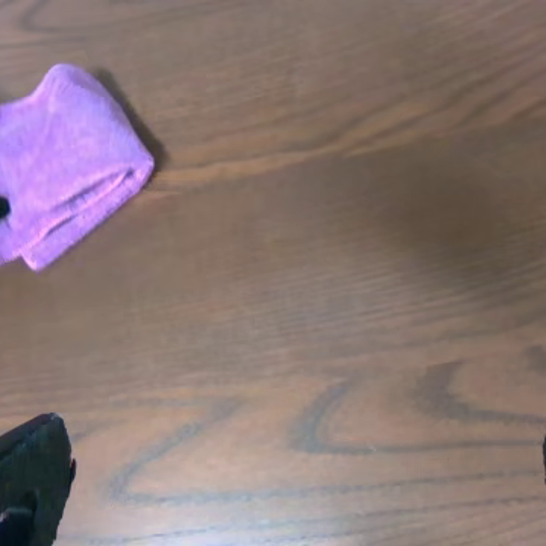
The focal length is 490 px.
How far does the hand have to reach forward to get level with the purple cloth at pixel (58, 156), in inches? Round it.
13 in

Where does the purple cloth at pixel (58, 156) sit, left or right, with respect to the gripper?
left

